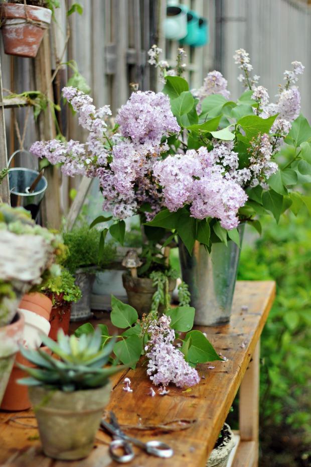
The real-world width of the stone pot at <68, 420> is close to 0.5 feet.
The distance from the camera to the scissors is 4.5 feet.
